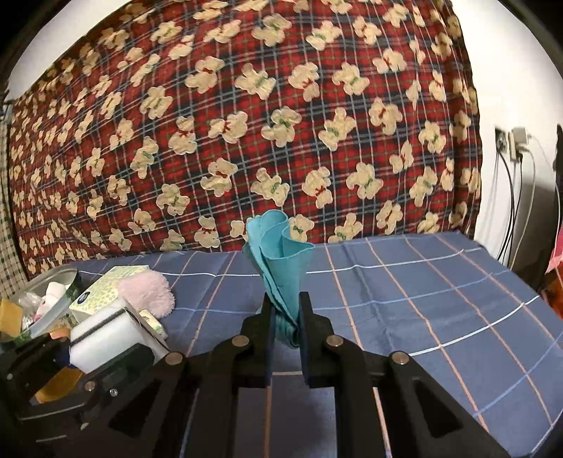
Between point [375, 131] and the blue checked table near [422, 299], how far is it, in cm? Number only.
31

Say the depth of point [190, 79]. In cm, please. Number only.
29

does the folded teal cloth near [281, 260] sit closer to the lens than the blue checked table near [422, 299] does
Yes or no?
yes

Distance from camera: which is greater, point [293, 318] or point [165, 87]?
point [165, 87]

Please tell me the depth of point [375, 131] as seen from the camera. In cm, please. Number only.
35

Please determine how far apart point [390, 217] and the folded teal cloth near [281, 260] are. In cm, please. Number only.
41

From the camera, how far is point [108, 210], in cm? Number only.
39

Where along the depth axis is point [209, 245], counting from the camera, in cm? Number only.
45

